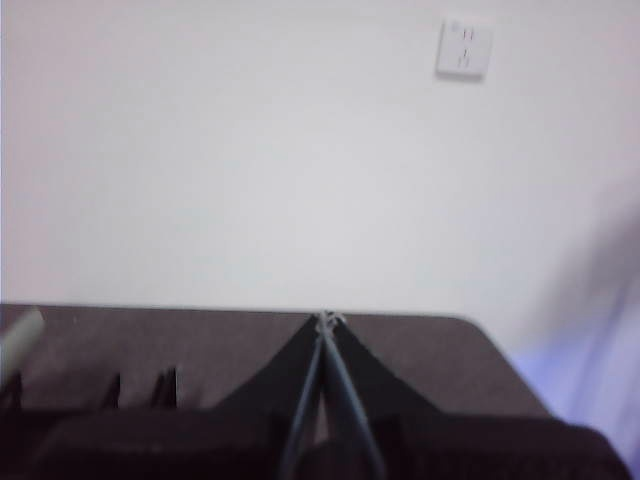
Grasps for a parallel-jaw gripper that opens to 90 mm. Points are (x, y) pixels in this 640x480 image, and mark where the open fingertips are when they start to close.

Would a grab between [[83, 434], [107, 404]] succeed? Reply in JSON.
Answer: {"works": false, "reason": "finger_hits_object"}

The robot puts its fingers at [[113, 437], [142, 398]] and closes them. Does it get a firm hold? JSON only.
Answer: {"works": false, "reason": "misses"}

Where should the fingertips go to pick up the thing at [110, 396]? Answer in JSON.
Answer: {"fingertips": [[102, 416], [125, 389]]}

